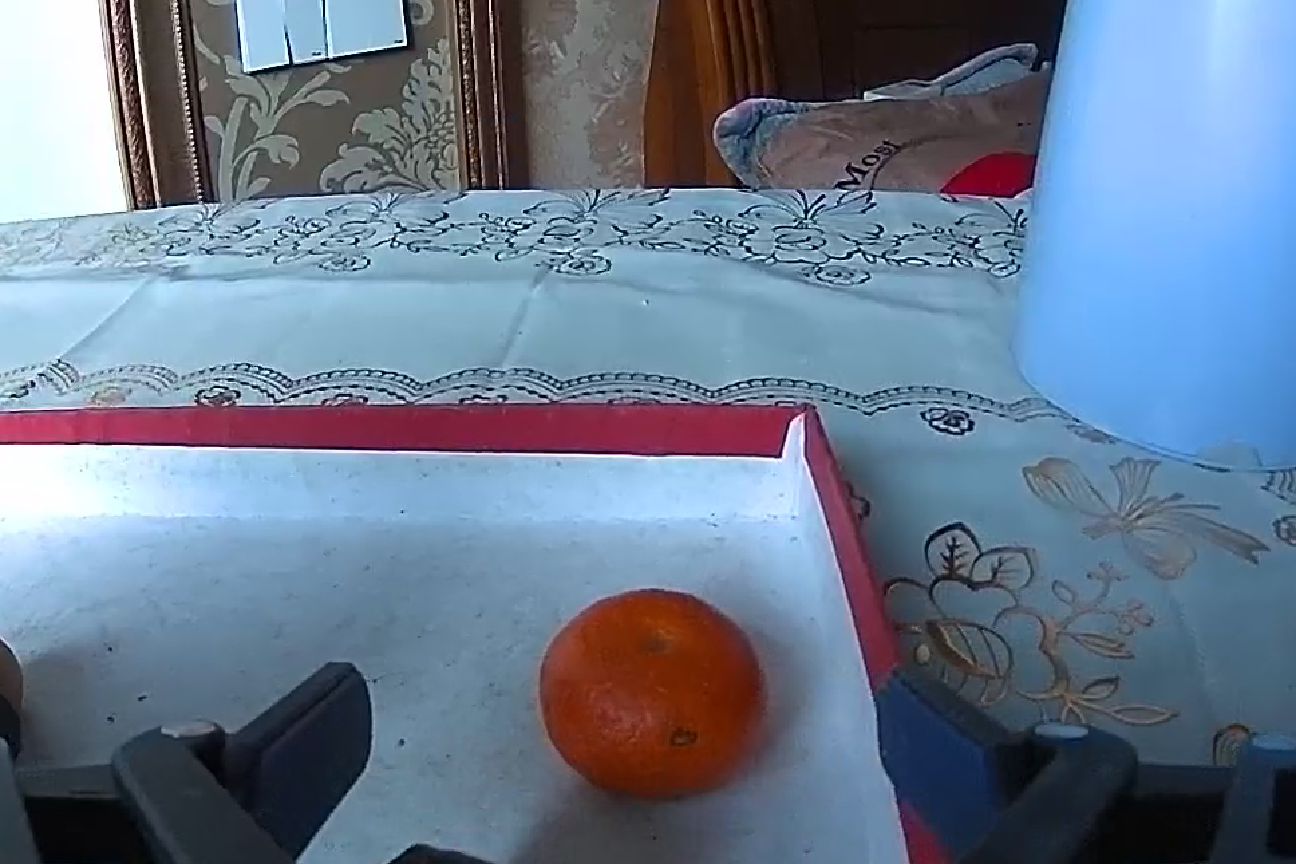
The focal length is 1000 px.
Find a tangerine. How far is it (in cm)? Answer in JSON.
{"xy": [650, 690], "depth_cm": 18.1}
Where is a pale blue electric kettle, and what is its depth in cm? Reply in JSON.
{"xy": [1223, 237], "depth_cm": 28.2}
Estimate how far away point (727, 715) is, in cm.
18.2
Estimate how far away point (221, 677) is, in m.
0.223
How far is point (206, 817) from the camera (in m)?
0.074
